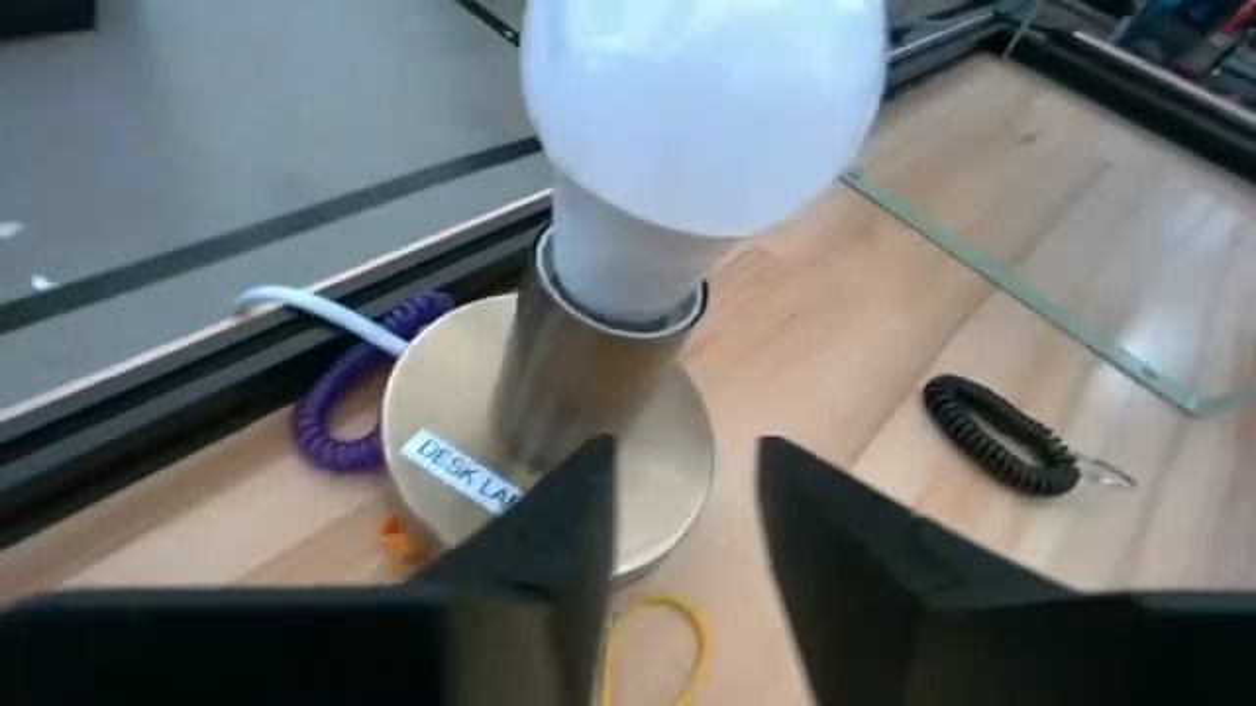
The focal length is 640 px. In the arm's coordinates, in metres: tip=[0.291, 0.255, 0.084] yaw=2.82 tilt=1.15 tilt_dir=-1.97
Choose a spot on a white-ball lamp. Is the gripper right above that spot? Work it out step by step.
White-ball lamp: at (668, 118)
Going straight down, the gripper lands at: (617, 652)
Offset right in the image ≈ -0.015 m (as if seen from straight overhead; perspective puts the point's pixel right of the landing spot)
Offset up in the image ≈ 0.017 m
Image right, in the arm's axes = (cos(yaw), sin(yaw)) = (cos(2.82), sin(2.82)) = (-0.949, 0.316)
Image up, in the arm's axes = (-sin(yaw), cos(yaw)) = (-0.316, -0.949)
Move = offset right × image right + offset up × image up = -0.015 × (-0.949, 0.316) + 0.017 × (-0.316, -0.949) = (0.009, -0.021) m
New position = tip + move = (0.291, 0.255) + (0.009, -0.021) = (0.300, 0.234) m
Length of the move = √(0.009² + (-0.021)²) = 0.023 m
Lined up (within 0.02 m)? 0.023 ≥ 0.02, so no
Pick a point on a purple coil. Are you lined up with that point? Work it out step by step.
Purple coil: at (364, 401)
Going straight down, the gripper lands at: (617, 652)
Offset right in the image ≈ -0.083 m
Offset up in the image ≈ 0.066 m
Image right, in the arm's axes = (cos(yaw), sin(yaw)) = (cos(2.82), sin(2.82)) = (-0.949, 0.316)
Image up, in the arm's axes = (-sin(yaw), cos(yaw)) = (-0.316, -0.949)
Move = offset right × image right + offset up × image up = -0.083 × (-0.949, 0.316) + 0.066 × (-0.316, -0.949) = (0.058, -0.089) m
New position = tip + move = (0.291, 0.255) + (0.058, -0.089) = (0.349, 0.166) m
Length of the move = √(0.058² + (-0.089)²) = 0.106 m
Lined up (within 0.02 m)? 0.106 ≥ 0.02, so no
